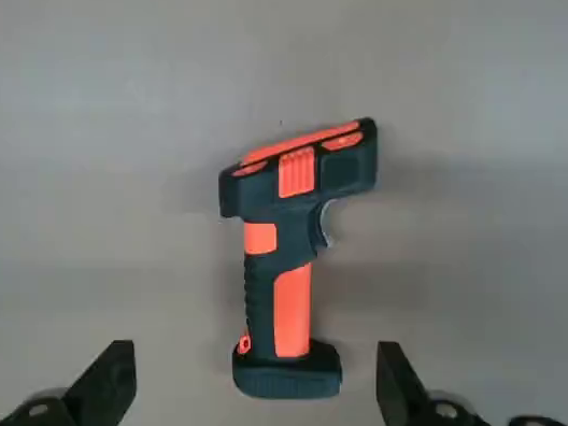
The lateral shift required before the jaws line up with the scanner seen at column 292, row 309 is 0.5 inches right.
From the lens, the scanner seen at column 292, row 309 is about 10.7 inches away.
